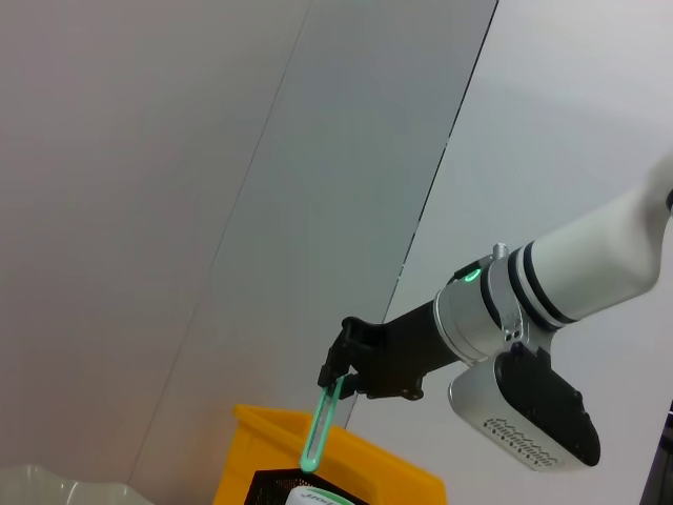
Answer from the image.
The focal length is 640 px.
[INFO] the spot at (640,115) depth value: 89.4 centimeters
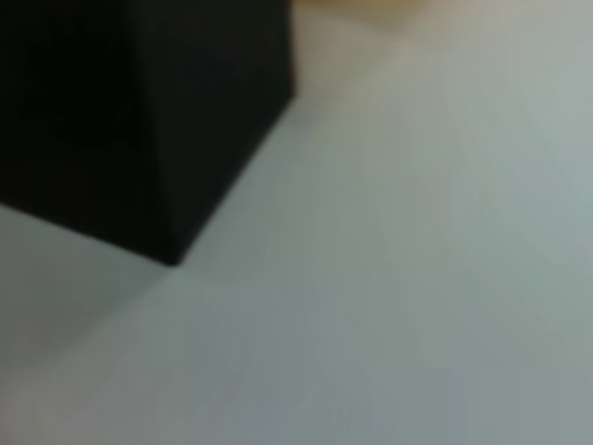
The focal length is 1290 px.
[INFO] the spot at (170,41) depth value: 27.3 centimeters
